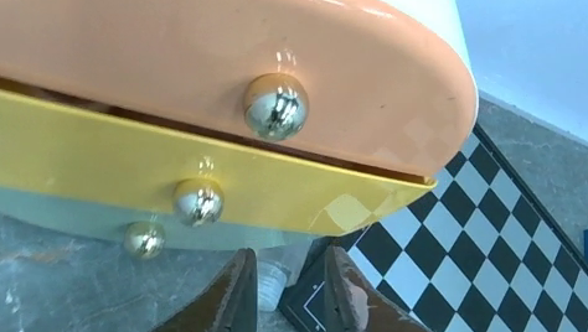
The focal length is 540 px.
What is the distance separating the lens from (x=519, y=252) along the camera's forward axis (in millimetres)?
520

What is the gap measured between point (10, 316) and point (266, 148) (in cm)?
19.4

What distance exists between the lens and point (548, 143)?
662mm

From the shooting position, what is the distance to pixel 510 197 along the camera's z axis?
0.546m

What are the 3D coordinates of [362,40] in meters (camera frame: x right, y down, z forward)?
(0.021, -0.039, 0.167)

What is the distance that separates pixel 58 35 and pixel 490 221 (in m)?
0.450

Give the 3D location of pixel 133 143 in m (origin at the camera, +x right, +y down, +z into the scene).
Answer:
(-0.062, -0.009, 0.206)

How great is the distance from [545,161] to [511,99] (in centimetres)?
8.5

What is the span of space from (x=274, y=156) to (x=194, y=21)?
0.259 feet

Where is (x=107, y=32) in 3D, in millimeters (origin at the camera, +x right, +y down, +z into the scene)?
(-55, -39, 159)

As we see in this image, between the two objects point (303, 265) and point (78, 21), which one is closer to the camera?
point (78, 21)

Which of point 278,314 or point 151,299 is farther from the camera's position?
point 278,314

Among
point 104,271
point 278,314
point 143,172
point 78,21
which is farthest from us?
point 278,314

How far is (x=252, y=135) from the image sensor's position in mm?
210

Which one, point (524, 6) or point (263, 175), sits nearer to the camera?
point (263, 175)

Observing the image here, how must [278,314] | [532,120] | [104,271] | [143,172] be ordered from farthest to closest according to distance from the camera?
[532,120] > [278,314] > [104,271] > [143,172]

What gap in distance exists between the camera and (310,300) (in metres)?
0.381

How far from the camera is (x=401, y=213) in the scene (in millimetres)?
458

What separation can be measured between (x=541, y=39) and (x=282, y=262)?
0.395m

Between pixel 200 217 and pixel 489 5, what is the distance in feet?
1.390

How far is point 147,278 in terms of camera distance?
0.349 m

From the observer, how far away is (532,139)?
0.647 m

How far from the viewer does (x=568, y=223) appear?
62.1 centimetres
